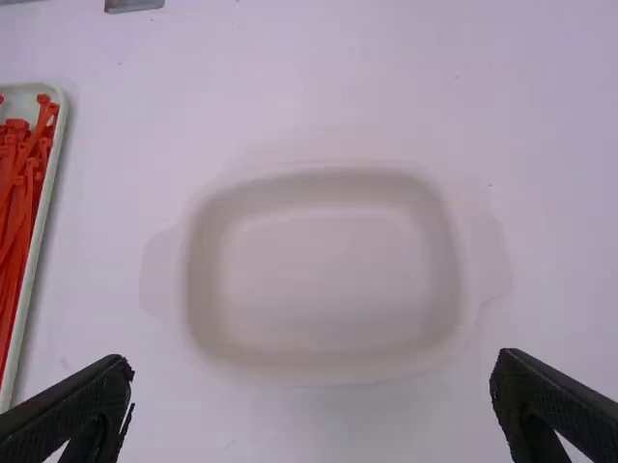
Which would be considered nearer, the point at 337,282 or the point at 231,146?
the point at 337,282

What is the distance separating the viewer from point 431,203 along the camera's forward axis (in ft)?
0.854

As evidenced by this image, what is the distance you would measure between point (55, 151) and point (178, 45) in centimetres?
15.1

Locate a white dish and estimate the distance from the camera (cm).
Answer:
(323, 275), 27.8 cm

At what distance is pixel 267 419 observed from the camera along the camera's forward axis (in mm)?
253

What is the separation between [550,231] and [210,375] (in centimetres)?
26.8

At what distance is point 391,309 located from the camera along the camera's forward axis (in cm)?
26.5

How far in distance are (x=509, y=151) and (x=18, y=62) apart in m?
0.470

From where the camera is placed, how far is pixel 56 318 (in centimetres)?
28.9

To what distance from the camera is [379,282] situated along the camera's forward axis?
27.2 cm

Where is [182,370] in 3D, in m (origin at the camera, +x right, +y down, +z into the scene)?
(-0.091, 0.096, 0.268)

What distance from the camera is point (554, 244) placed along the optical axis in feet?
0.895

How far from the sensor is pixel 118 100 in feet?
1.151

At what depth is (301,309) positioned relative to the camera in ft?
0.890

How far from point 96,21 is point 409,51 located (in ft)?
1.046

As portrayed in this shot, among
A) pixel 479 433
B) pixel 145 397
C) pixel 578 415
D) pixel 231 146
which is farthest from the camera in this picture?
pixel 231 146

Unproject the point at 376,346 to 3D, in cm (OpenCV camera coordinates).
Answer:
(4.5, 7.5, 25.7)

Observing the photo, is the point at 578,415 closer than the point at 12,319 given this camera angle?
Yes
